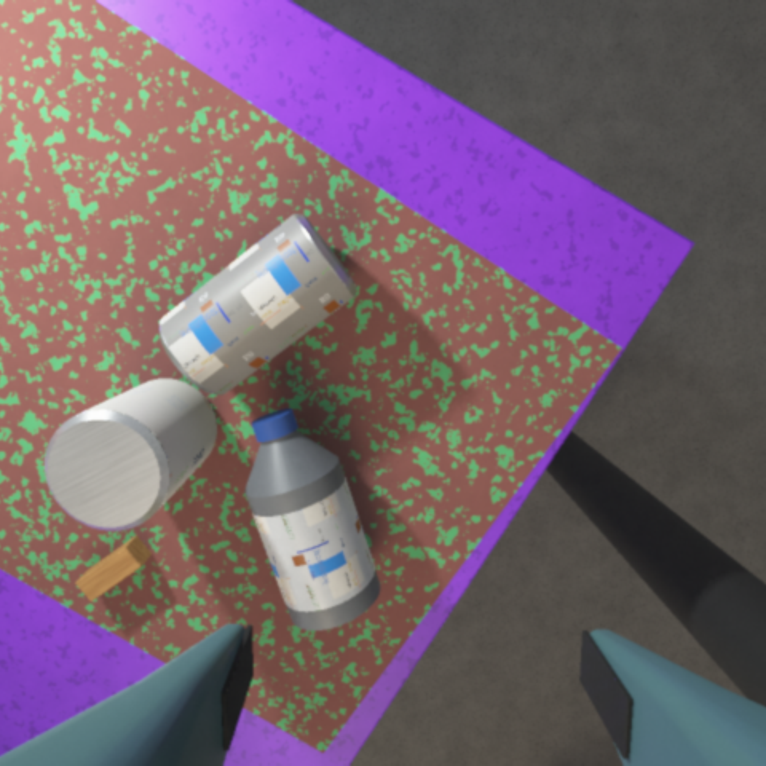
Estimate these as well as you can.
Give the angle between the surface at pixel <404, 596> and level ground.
0°
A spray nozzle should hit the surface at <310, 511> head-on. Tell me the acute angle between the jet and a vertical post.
20°
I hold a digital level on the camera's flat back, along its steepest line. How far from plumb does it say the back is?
79°
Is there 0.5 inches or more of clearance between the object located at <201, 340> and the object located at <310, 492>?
yes
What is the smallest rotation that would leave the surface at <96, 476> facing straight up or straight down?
0°
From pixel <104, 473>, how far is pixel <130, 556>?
5.3 inches
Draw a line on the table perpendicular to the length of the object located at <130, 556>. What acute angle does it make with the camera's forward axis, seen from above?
36°
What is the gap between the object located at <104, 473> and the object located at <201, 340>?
0.8 inches
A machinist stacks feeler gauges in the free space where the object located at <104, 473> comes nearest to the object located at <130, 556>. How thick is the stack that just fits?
2.4 inches
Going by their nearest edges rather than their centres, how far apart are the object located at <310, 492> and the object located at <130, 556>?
4.1 inches
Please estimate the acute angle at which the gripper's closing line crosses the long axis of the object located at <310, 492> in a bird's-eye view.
73°
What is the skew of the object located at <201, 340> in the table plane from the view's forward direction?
58°
